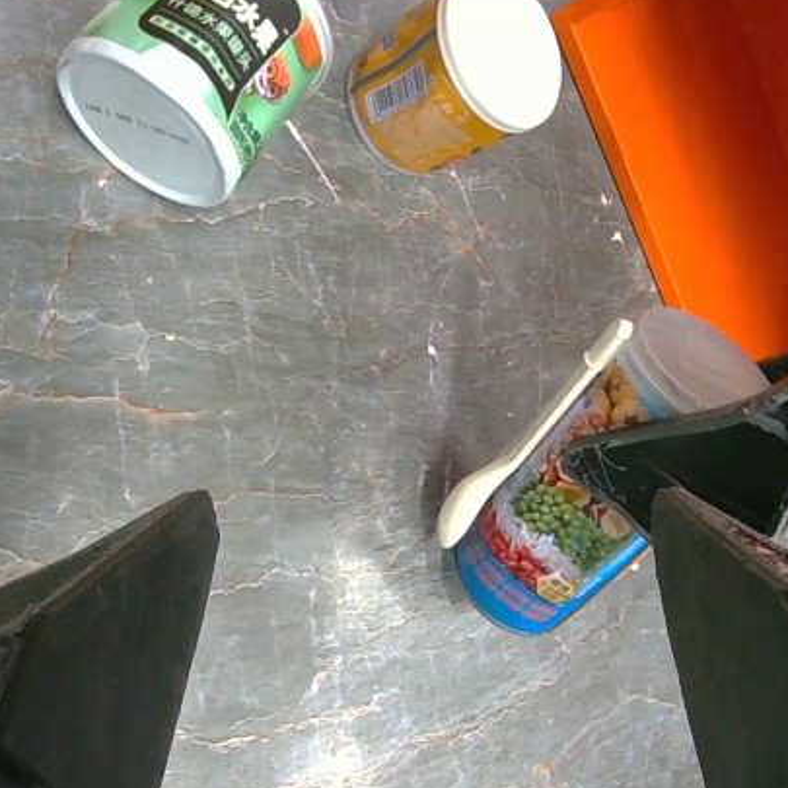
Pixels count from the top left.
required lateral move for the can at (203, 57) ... left
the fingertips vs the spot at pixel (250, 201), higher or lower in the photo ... lower
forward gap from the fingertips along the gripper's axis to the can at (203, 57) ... 0.147 metres
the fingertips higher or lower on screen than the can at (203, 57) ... lower
